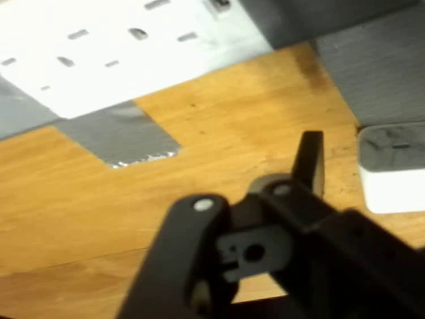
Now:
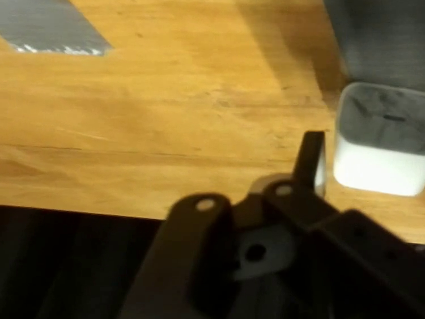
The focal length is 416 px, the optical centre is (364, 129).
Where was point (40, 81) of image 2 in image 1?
[128, 190]
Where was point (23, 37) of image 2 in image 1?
[118, 156]
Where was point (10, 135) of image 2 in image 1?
[100, 247]
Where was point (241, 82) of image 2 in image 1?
[280, 150]
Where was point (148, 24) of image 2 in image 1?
[208, 122]
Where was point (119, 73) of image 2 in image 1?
[188, 167]
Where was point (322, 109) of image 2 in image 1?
[346, 157]
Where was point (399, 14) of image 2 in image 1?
[382, 69]
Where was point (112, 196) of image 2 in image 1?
hidden
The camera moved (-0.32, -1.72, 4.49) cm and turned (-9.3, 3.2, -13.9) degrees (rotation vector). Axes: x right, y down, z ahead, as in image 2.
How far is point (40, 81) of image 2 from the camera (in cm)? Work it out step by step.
Same point in image 1: (128, 190)
Lens distortion: small
With the camera's turn undone = (128, 190) rotated by (9.3, -3.2, 13.9) degrees = (96, 60)
Disparity in x = 96 − 40 = 56 px
Pixels from centre = 96 − 364 = -268 px
Depth = (focal length × move right − pixels from centre × move ahead) ÷ disparity = (416 × (-0.32) − (-268) × 4.49) ÷ 56 = (-133.12 − (-1203.32)) ÷ 56 = 1070.2 ÷ 56 = 19.1 cm
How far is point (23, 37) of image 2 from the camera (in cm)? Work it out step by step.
Same point in image 1: (118, 156)
Lens distortion: small
With the camera's turn undone = (118, 156) rotated by (9.3, -3.2, 13.9) degrees = (91, 23)
Disparity in x = 91 − 23 = 68 px
Pixels from centre = 91 − 364 = -273 px
Depth = (focal length × move right − pixels from centre × move ahead) ÷ disparity = (416 × (-0.32) − (-273) × 4.49) ÷ 68 = (-133.12 − (-1225.77)) ÷ 68 = 1092.65 ÷ 68 = 16.1 cm
